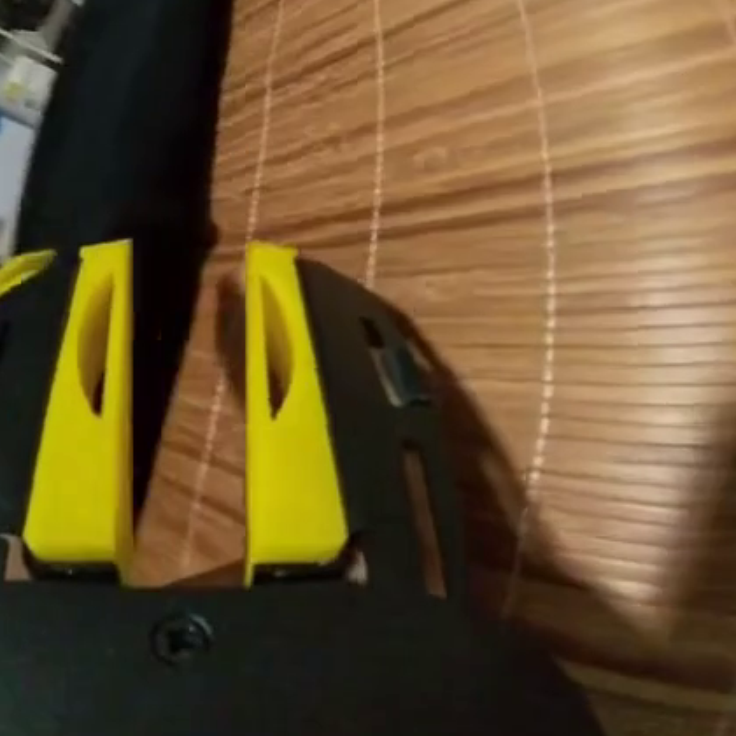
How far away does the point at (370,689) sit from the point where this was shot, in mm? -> 52
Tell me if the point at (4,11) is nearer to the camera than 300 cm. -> yep
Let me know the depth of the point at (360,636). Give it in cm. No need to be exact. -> 6
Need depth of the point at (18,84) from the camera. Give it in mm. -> 1697
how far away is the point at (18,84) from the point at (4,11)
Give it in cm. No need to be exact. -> 42
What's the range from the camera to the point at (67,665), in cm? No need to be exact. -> 4
